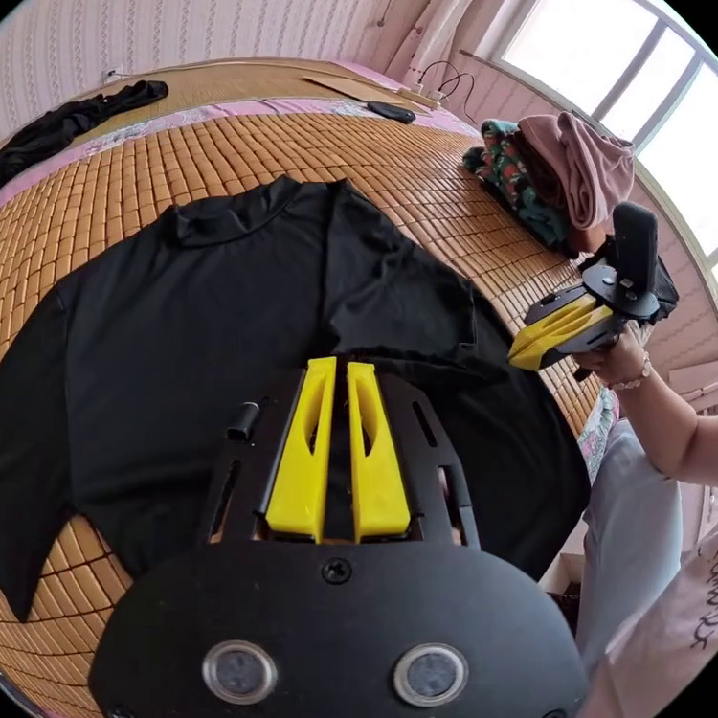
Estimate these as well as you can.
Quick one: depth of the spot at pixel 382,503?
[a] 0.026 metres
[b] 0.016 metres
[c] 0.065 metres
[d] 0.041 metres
c
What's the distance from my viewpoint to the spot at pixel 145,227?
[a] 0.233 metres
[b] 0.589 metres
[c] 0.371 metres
a
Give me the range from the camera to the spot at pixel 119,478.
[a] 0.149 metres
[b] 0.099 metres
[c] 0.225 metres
a
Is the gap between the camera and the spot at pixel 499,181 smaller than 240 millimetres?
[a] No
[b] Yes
a
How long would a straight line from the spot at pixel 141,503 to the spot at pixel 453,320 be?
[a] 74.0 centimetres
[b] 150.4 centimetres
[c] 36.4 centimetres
c
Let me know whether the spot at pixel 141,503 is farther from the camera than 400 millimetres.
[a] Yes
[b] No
b
